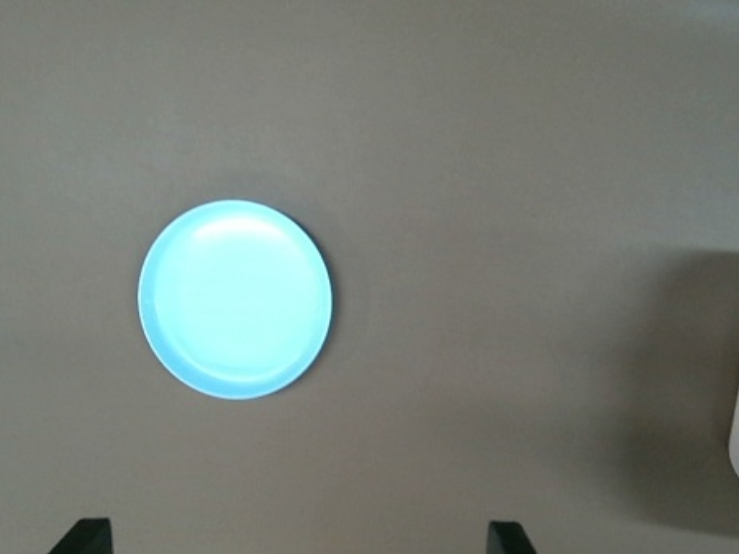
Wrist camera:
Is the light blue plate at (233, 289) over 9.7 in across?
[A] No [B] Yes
A
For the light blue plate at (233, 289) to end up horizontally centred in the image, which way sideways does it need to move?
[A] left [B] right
B
